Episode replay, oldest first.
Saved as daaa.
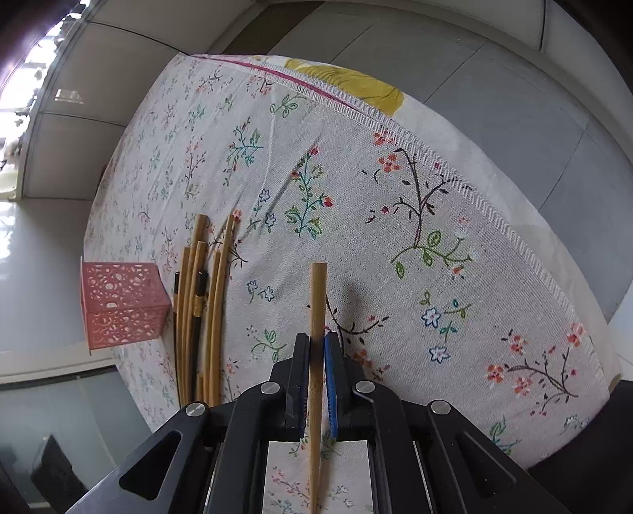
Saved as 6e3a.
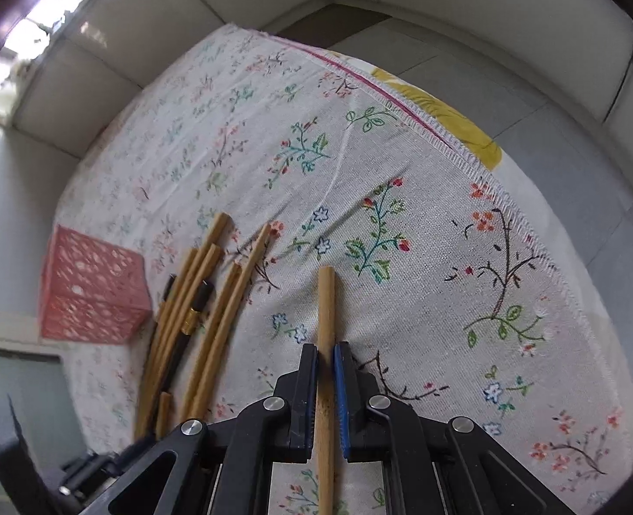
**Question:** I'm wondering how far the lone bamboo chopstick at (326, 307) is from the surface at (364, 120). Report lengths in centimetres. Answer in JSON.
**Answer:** {"estimate_cm": 11.2}

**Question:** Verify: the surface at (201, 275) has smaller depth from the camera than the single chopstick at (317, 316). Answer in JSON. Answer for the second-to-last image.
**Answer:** {"estimate": false}

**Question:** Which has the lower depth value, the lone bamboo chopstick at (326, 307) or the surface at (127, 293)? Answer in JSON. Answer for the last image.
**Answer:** {"estimate": "lone bamboo chopstick at (326, 307)"}

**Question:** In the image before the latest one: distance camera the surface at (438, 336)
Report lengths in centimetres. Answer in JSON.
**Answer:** {"estimate_cm": 10.0}

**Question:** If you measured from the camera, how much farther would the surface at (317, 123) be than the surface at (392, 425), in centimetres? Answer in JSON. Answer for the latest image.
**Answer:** {"estimate_cm": 10.4}

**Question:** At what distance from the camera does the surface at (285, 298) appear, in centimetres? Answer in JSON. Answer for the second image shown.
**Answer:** {"estimate_cm": 14.1}

